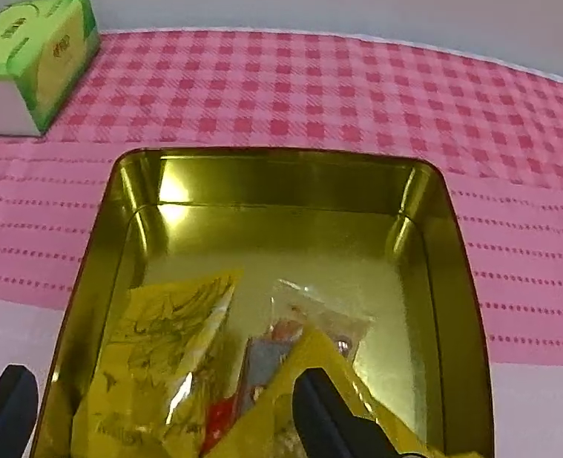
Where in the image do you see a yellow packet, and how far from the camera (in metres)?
[162, 337], 0.189 metres

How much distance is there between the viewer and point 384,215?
27.3 cm

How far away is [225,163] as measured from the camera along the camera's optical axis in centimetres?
24.2

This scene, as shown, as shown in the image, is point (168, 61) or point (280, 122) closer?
point (280, 122)

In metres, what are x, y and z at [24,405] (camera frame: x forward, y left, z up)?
(0.086, 0.057, -0.041)

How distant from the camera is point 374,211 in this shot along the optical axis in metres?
0.272

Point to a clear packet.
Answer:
(317,322)

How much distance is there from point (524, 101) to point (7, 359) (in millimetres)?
448

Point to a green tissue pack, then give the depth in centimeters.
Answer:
[21, 70], 27.0 centimeters

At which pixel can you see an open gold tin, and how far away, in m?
[280, 156], 0.239 m

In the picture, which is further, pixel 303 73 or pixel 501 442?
pixel 303 73

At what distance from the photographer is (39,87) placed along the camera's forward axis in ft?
0.963

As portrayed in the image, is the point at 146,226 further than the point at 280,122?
No

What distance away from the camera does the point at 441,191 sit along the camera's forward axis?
229 mm

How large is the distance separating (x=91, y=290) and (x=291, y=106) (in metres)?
0.210

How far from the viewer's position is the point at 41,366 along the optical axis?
0.205 metres

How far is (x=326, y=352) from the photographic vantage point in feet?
0.463

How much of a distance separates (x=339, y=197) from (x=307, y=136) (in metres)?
0.072

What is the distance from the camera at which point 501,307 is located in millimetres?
244

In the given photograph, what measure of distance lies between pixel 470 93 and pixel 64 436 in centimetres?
39.0

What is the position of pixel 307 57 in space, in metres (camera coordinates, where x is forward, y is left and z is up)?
(0.378, -0.028, 0.147)
